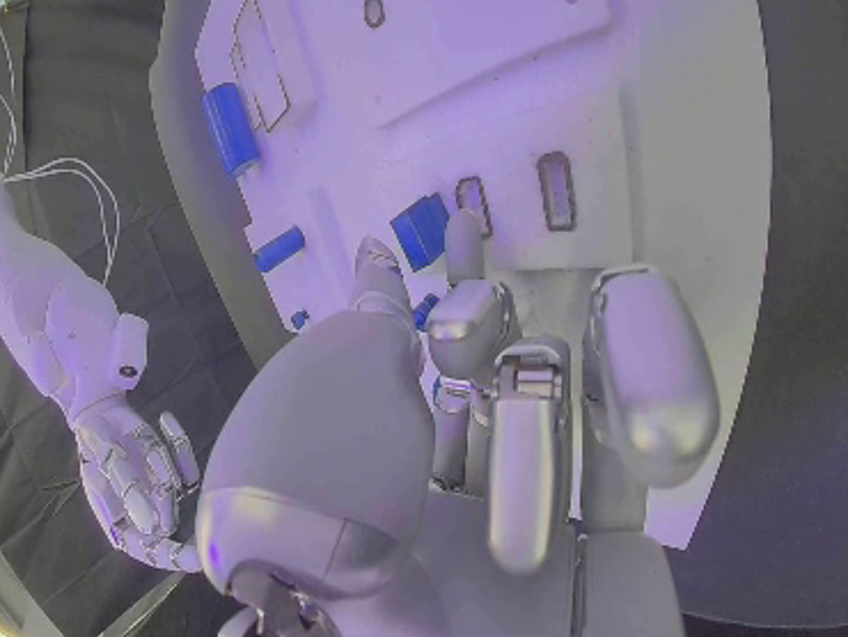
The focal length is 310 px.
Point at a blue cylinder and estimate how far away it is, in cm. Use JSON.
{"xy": [232, 134], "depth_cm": 21.2}
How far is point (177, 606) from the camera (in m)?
0.726
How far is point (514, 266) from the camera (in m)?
0.132
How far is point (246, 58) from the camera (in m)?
0.168
